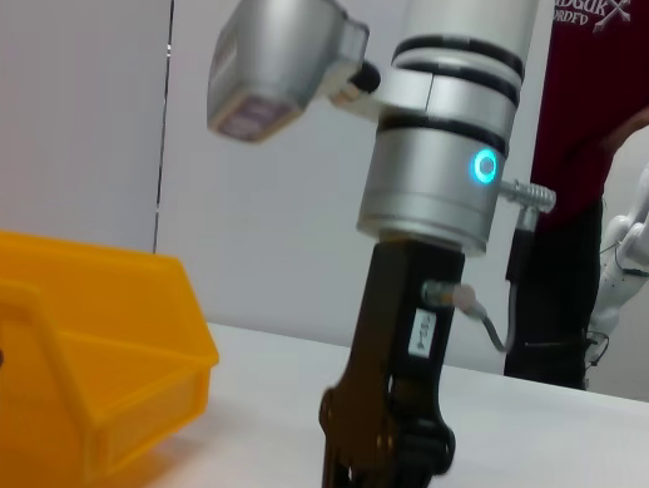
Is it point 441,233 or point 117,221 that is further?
point 117,221

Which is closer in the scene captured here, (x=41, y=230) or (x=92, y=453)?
(x=92, y=453)

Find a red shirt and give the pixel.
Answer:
(614, 89)

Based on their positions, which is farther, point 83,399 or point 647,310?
point 647,310

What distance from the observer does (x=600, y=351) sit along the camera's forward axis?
6.236 feet

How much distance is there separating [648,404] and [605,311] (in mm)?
1215

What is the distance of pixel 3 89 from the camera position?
0.621 meters

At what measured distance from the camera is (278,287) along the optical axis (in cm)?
83.8

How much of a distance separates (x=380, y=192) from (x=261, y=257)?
1.673ft

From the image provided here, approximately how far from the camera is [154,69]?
2.728 feet

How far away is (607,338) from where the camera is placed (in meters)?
1.881

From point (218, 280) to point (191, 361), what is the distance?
1.232ft

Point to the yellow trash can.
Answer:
(75, 365)

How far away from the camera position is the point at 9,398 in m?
0.382

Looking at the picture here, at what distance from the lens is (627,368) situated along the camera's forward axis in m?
2.372

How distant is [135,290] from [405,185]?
235mm

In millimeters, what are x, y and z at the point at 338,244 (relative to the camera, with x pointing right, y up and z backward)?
(15, 0, -815)

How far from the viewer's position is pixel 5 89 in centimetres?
62.4

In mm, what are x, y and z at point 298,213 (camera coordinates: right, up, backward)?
(-28, 33, -825)
